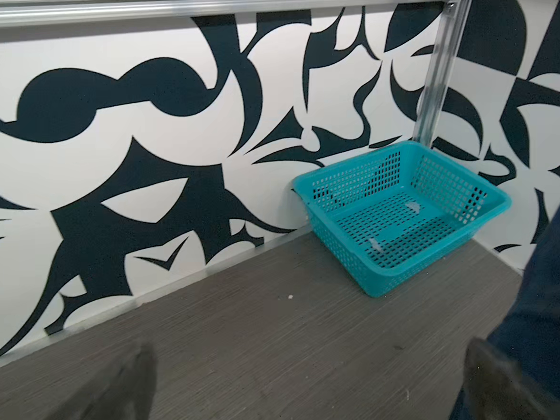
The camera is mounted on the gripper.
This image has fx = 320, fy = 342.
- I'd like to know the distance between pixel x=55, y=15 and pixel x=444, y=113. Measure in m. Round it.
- Around 0.71m.
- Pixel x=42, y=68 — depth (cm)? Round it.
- Around 36cm.
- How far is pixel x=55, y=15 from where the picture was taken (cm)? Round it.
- Around 32cm.
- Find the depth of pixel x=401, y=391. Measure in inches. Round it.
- Around 17in.
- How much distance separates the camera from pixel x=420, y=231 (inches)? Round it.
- Around 26in.
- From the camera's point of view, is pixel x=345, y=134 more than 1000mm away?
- No.
